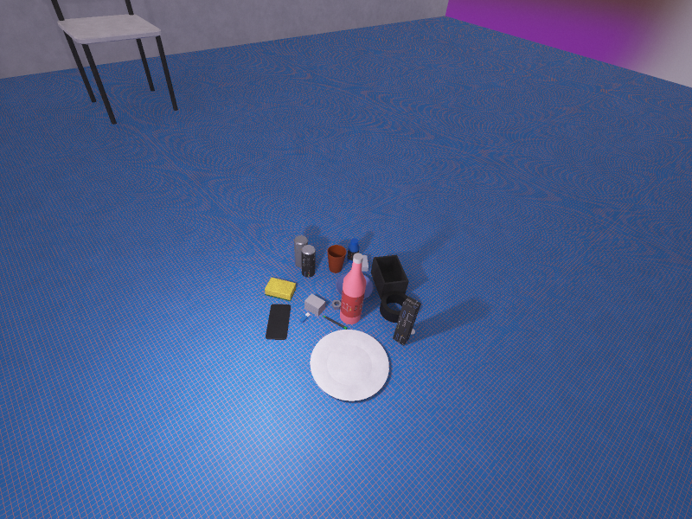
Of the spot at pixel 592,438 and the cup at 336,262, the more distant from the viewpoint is the cup at 336,262.
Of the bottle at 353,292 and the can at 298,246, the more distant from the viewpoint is the can.
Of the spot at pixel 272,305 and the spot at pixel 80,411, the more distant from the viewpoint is the spot at pixel 272,305.
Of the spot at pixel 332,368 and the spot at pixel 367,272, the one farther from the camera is the spot at pixel 367,272.
